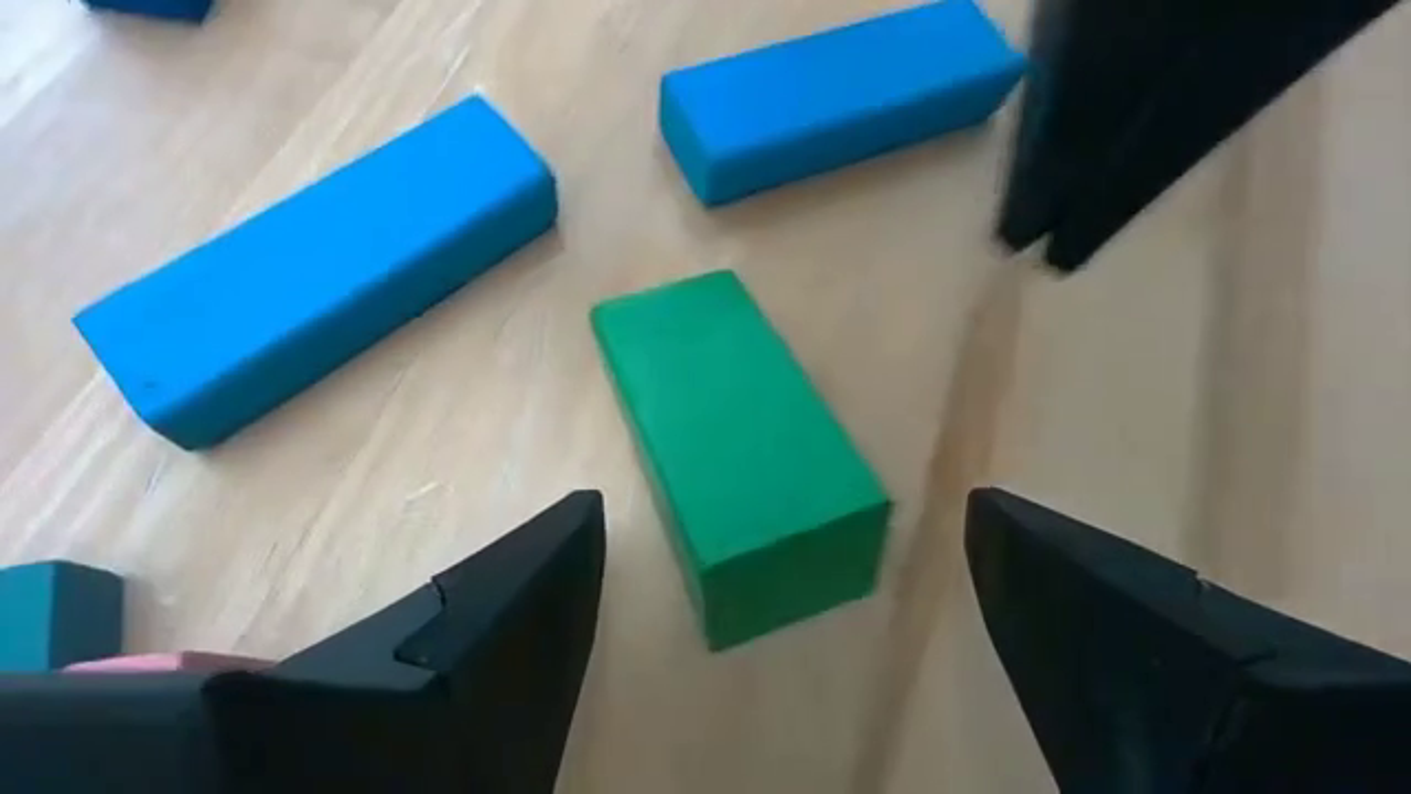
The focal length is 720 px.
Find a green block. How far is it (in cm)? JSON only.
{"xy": [772, 497], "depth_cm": 10.1}
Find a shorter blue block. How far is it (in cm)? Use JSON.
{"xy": [801, 106], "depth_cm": 14.1}
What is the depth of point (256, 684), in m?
0.039
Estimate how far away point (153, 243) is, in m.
0.130
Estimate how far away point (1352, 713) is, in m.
0.047
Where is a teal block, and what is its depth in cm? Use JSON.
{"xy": [60, 596], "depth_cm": 9.6}
